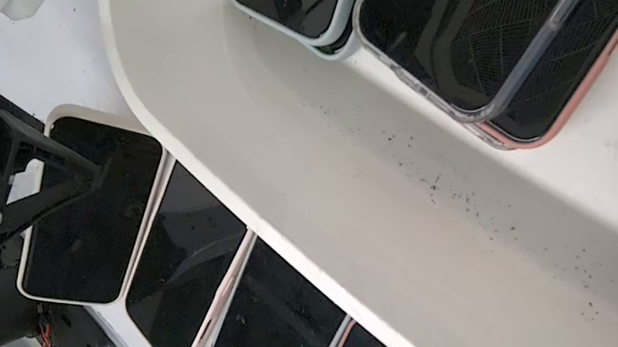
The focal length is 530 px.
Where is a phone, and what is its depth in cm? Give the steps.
Position in the image: (84, 240)
Edge pixels: (76, 303), (114, 115)
Size in the image = √((114 − 76)² + (303 − 115)²) = 192 px
Physical size ≈ 15.0 cm
Distance = focal length × physical size ÷ size in the image = 530 × 15.0 ÷ 192 = 41.4 cm
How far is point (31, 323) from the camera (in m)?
0.472
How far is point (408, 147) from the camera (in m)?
0.260
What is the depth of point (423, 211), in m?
0.257
